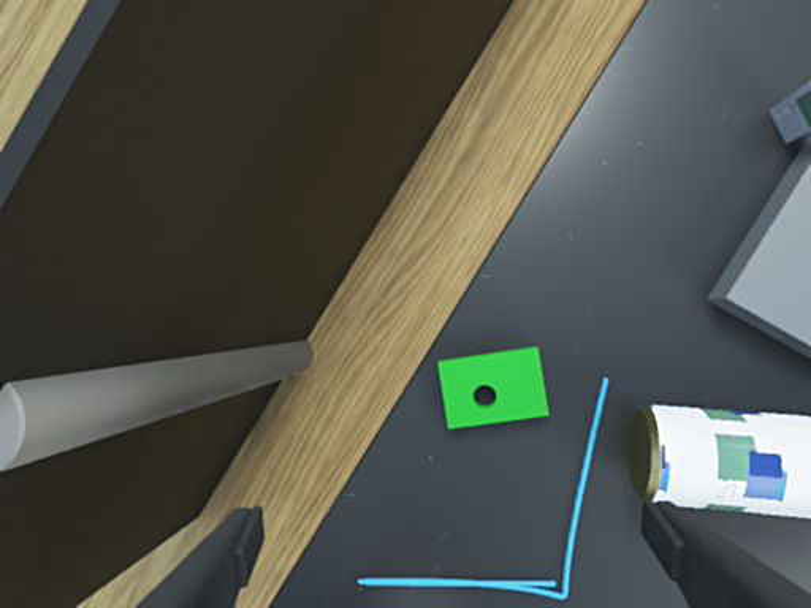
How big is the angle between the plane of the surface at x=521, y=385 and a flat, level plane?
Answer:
~0°
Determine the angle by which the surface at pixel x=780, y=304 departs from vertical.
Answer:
~90°
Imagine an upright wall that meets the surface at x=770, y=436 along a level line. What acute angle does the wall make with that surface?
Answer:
~47°
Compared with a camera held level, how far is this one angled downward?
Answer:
~83°
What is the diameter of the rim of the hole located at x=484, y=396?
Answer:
~1.8 cm
